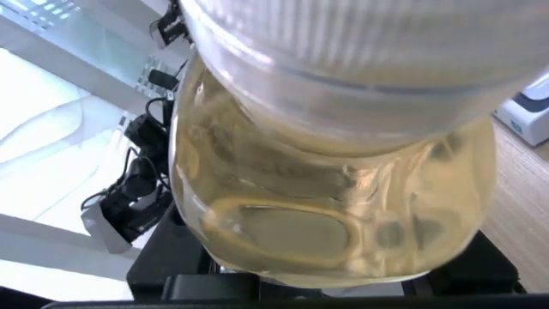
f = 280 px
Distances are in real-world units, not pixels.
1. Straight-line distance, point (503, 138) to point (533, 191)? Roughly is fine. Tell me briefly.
Around 79 millimeters, point to point.
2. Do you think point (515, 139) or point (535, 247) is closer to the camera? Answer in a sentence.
It's point (535, 247).
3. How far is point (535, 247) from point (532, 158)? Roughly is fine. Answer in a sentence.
I get 110 millimeters.
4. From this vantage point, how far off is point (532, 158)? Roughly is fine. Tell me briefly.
Looks like 345 millimeters.
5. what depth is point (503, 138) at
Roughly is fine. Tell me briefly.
About 373 millimeters.
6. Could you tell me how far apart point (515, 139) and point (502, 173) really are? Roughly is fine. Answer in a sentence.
I get 53 millimeters.
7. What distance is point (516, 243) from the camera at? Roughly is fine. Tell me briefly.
Estimated at 317 millimeters.
